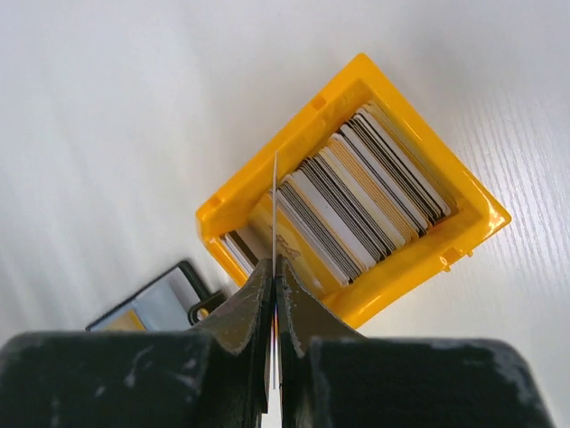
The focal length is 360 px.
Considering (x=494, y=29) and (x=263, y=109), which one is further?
(x=263, y=109)

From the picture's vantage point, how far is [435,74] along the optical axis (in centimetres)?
25.0

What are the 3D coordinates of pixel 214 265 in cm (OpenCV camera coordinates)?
(-6.4, 4.7, 32.3)

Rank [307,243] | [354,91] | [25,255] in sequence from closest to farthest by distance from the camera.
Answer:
[354,91] < [307,243] < [25,255]

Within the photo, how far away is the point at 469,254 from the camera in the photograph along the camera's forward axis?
191 mm

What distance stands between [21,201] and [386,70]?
15.66 inches

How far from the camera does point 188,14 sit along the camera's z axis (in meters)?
0.301

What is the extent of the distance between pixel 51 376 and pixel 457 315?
0.941 feet

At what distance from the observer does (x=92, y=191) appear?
355mm

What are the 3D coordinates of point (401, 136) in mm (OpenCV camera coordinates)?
(74, -49, 226)

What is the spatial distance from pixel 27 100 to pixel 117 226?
0.166 meters

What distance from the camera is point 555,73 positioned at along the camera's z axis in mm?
229

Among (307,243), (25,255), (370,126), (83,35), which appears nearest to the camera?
(370,126)

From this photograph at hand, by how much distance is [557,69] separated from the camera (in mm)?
229

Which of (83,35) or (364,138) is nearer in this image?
(364,138)

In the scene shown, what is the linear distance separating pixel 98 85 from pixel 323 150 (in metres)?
0.238

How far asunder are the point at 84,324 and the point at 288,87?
0.329m

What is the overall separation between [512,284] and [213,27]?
30.8 centimetres

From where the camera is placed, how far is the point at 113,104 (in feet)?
1.096

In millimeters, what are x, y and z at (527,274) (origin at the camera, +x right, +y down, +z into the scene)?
(173, 43, 249)

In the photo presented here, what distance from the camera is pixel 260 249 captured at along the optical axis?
276 millimetres

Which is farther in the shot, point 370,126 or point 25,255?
point 25,255

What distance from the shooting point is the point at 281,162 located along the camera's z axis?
0.760 feet
